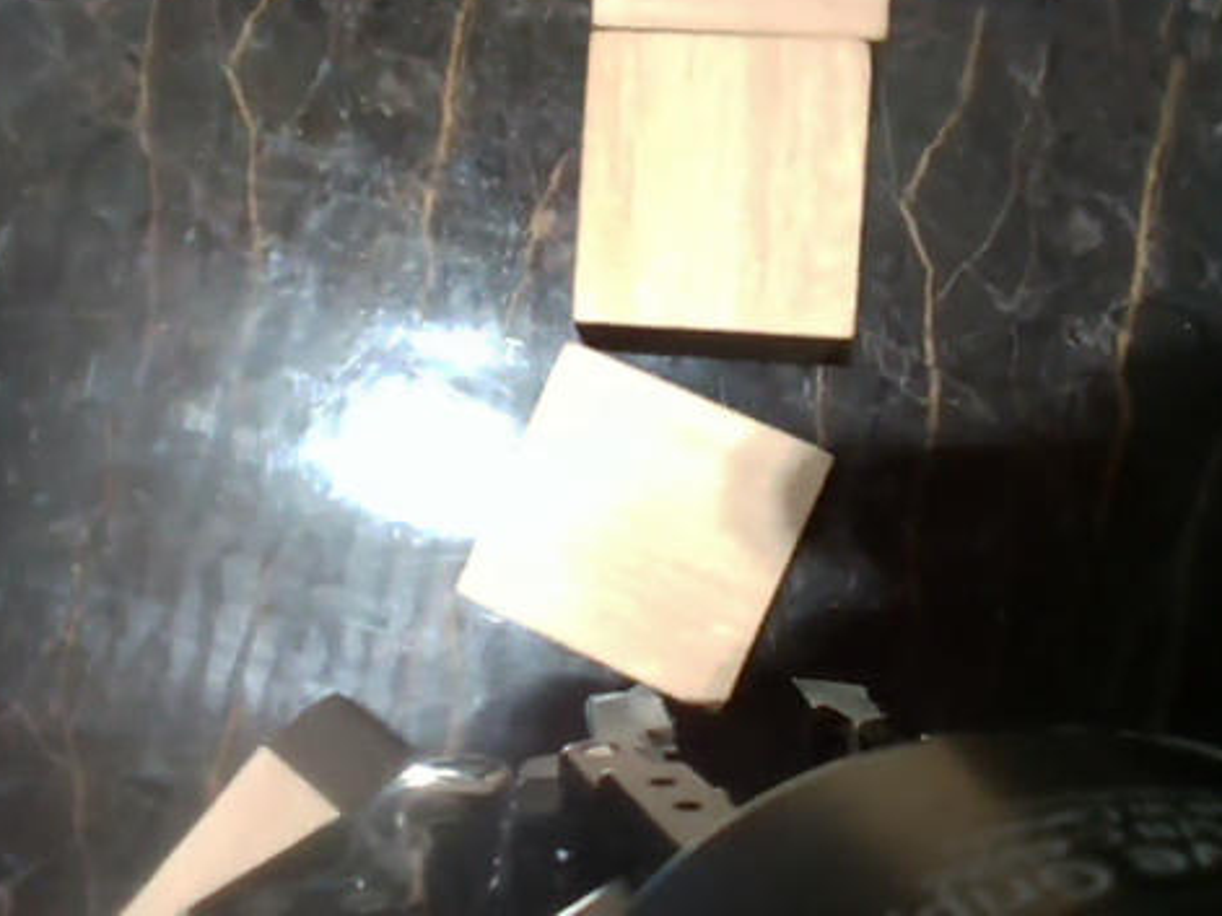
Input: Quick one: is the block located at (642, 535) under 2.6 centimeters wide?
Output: Nope.
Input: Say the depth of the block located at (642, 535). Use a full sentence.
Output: The depth of the block located at (642, 535) is 20.0 centimeters.
